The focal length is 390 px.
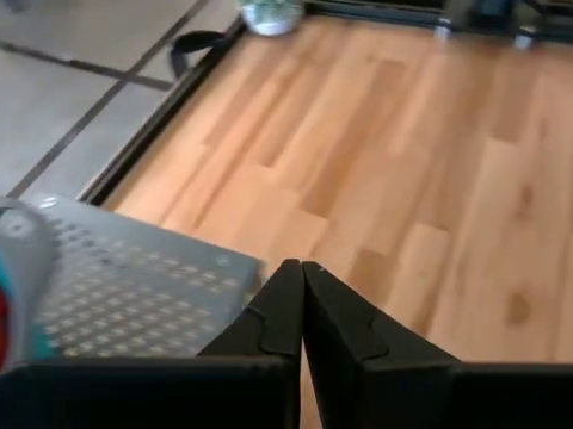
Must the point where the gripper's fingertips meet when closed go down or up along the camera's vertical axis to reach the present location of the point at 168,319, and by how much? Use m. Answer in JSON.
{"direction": "down", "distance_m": 0.049}

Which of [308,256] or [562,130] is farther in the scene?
[562,130]

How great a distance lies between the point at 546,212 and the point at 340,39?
1.305ft

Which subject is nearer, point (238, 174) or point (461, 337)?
point (461, 337)

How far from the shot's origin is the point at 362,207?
44.3 cm

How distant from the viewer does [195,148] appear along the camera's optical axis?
0.532 m

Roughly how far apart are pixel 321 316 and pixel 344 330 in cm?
1.2

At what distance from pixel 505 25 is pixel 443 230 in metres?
0.353

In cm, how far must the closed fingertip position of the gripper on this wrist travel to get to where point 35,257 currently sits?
15.9

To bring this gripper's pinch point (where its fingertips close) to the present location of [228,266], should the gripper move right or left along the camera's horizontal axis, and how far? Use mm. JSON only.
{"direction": "left", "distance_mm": 44}

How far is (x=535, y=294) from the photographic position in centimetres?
36.6

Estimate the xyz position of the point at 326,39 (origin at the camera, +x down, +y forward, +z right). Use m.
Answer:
(-0.284, 0.634, 0.064)

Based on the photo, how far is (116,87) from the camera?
215.8 cm

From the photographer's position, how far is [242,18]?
67.1 centimetres

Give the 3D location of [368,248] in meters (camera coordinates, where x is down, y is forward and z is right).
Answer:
(0.036, 0.414, 0.085)

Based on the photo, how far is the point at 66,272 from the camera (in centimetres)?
27.7

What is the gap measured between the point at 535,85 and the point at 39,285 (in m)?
0.592

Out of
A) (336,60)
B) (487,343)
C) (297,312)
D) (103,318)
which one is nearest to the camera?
(297,312)

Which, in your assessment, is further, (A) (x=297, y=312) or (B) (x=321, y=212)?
(B) (x=321, y=212)

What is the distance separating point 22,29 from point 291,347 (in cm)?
360.0

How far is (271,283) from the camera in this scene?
0.292 feet

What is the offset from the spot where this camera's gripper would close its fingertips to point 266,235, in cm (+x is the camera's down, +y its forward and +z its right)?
(0.4, 32.8, -2.7)

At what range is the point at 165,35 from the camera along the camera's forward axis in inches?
95.33

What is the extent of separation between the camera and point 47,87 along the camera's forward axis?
2259 millimetres

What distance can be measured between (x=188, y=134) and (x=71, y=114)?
1.891m

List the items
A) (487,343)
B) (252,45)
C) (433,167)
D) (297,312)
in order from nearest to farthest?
(297,312)
(487,343)
(433,167)
(252,45)

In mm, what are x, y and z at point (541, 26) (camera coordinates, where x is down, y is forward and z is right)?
(-259, 551, 350)
